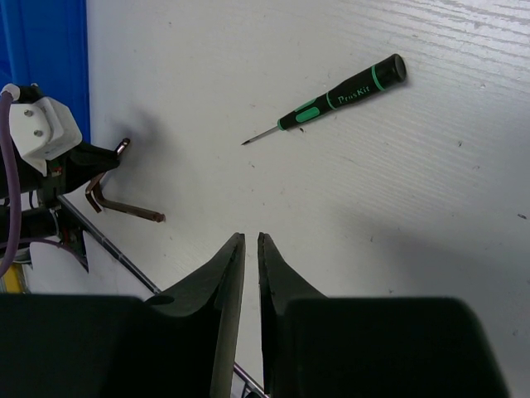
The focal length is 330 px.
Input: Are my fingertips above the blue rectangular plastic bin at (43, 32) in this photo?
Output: no
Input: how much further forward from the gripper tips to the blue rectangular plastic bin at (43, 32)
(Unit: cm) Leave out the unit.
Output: 31.0
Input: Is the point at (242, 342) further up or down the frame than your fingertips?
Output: down
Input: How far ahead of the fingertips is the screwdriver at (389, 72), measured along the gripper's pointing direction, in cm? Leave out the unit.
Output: 9.7
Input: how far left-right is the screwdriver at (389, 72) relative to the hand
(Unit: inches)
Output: right: 3.1
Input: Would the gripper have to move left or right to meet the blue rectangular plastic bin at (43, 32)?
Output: left
